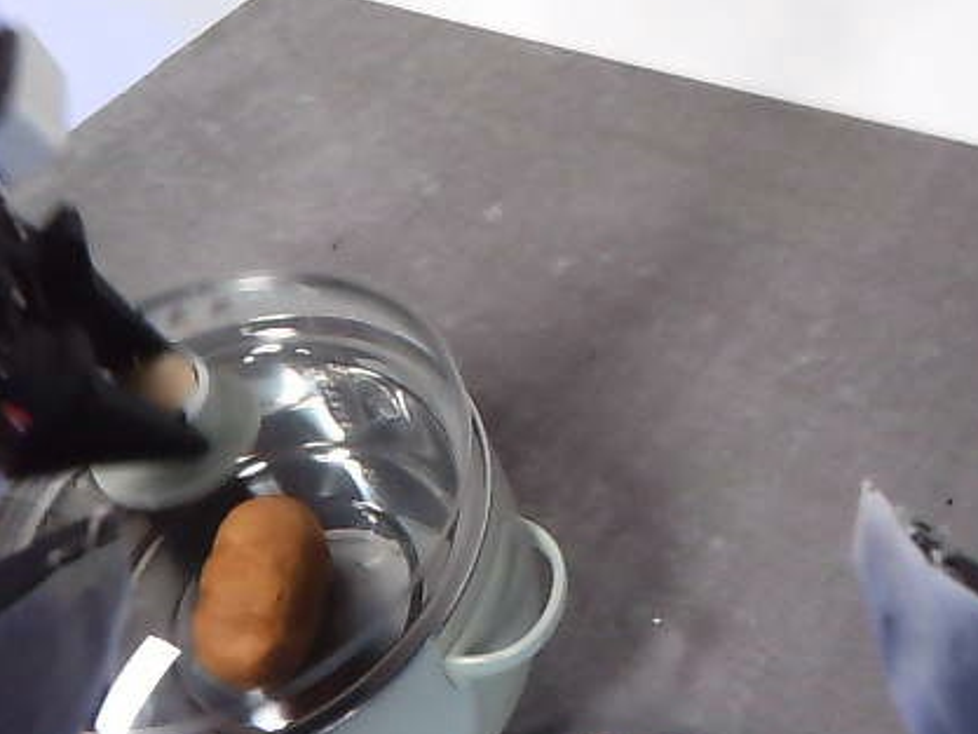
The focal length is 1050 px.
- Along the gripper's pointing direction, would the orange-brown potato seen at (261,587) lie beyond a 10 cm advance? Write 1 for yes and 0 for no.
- 1
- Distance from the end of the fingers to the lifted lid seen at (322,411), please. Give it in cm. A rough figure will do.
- Estimated at 42 cm.
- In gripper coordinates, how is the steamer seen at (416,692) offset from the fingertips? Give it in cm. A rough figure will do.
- Measured from the fingertips in the end effector's frame, the steamer seen at (416,692) lies 3 cm left, 21 cm down and 22 cm forward.
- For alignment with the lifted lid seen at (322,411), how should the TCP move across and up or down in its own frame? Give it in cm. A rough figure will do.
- Aligning the claw with the lifted lid seen at (322,411) in the gripper frame takes 9 cm left and 16 cm down.
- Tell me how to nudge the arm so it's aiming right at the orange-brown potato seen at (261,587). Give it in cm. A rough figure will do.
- The offset is 11 cm left and 21 cm down.
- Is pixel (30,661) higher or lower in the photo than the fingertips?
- In the photo, pixel (30,661) appears lower than the fingertips.
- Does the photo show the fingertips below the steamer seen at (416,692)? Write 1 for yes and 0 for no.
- 0.
